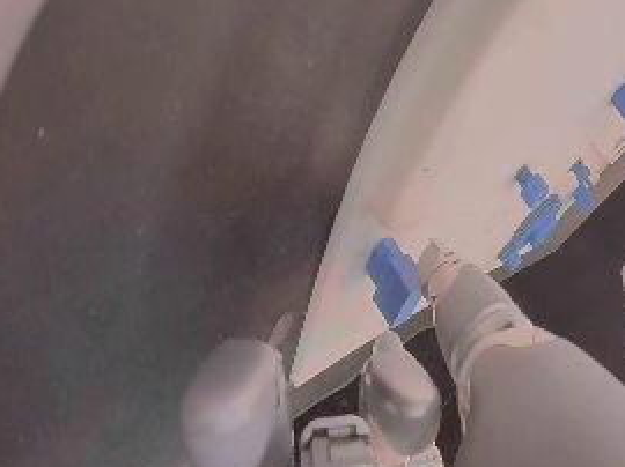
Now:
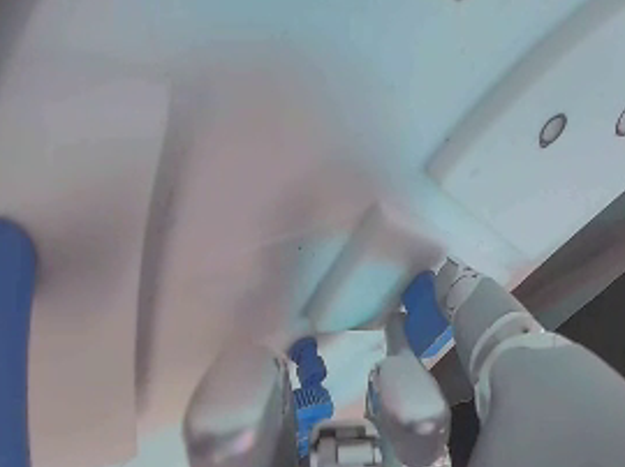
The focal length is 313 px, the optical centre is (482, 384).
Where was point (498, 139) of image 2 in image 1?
out of view
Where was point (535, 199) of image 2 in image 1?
out of view
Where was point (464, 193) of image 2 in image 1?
out of view
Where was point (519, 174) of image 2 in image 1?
out of view
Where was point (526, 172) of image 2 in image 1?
out of view
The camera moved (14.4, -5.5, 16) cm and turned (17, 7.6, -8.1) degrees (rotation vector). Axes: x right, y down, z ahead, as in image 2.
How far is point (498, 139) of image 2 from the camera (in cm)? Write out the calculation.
In image 1: out of view, so can't triangulate
Estimated depth ~ 9.1 cm
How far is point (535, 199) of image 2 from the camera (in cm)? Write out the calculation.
In image 1: out of view, so can't triangulate
Estimated depth ~ 14.0 cm
